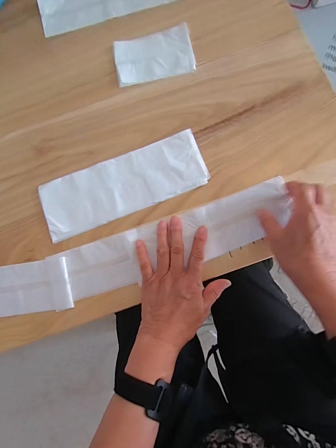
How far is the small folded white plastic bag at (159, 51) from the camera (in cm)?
40.3
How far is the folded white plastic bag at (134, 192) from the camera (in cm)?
37.7
